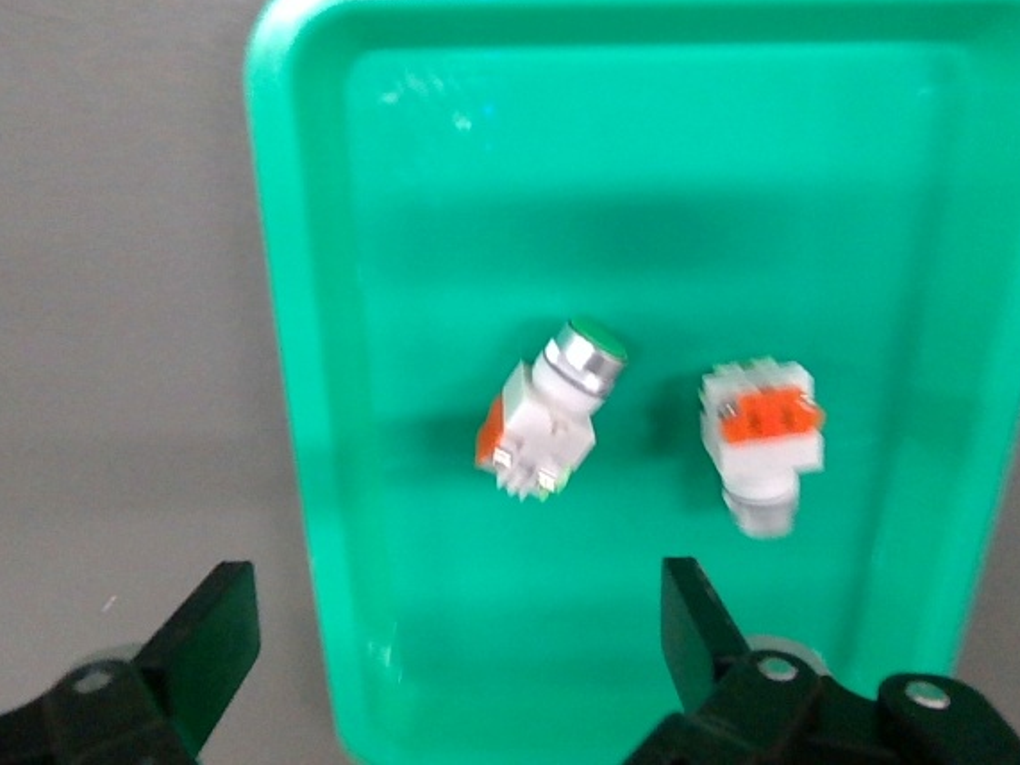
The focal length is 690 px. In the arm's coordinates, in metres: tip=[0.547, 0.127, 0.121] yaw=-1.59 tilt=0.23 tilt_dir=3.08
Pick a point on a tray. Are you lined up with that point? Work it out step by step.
Tray: at (643, 174)
Where the gripper would land: (480, 426)
Offset right in the image ≈ 0.060 m
Offset up in the image ≈ 0.089 m
Image right, in the arm's axes = (cos(yaw), sin(yaw)) = (cos(-1.59), sin(-1.59)) = (-0.019, -1.000)
Image up, in the arm's axes = (-sin(yaw), cos(yaw)) = (1.000, -0.019)
Move = offset right × image right + offset up × image up = 0.060 × (-0.019, -1.000) + 0.089 × (1.000, -0.019) = (0.088, -0.062) m
New position = tip + move = (0.547, 0.127) + (0.088, -0.062) = (0.635, 0.065) m
Length of the move = √(0.088² + (-0.062)²) = 0.108 m
Lined up (within 0.02 m)? 0.108 ≥ 0.02, so no
